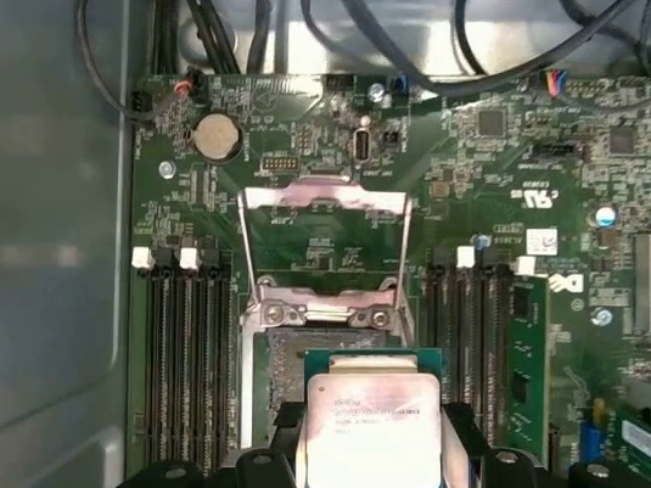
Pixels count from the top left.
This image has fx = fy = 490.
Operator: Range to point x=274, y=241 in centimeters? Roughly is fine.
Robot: 22 cm
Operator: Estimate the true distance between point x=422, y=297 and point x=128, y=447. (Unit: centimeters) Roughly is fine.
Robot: 15 cm
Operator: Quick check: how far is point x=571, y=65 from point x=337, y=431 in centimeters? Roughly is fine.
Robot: 19 cm
